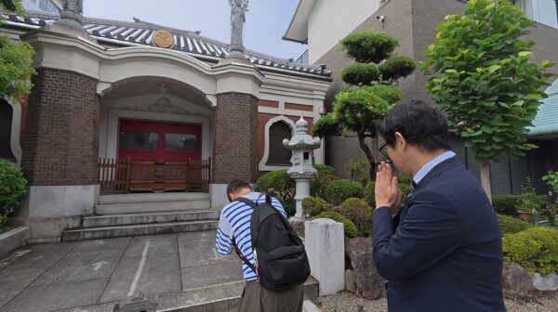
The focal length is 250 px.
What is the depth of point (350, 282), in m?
3.79
